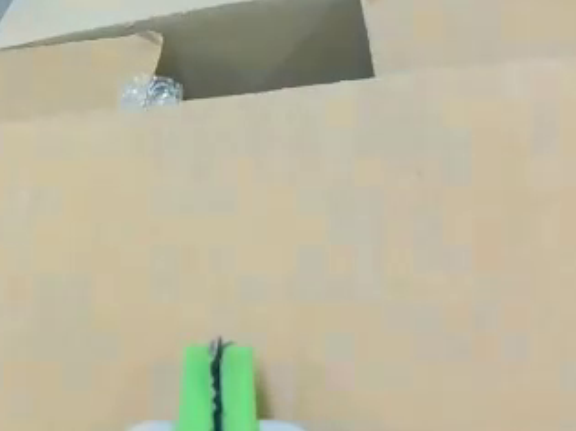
The spot at pixel <361, 305> is how far from the spot at pixel <106, 236> (cm)? Just the number.
7.1
Which is the more distant of the spot at pixel <138, 61> and the spot at pixel <496, 373>?
spot at pixel <138, 61>
Guess how far the spot at pixel <417, 167> is from the lens. [cm] Just the number.
17.6
I'm wondering how far the spot at pixel <138, 61> is from the spot at pixel <496, 373>. [cm] Just the number.
23.5
is the spot at pixel <106, 236> more distant from the lens than the spot at pixel <410, 333>
Yep.
What's the camera depth reading for the spot at pixel <361, 305> (cm)? Just the number.
15.8
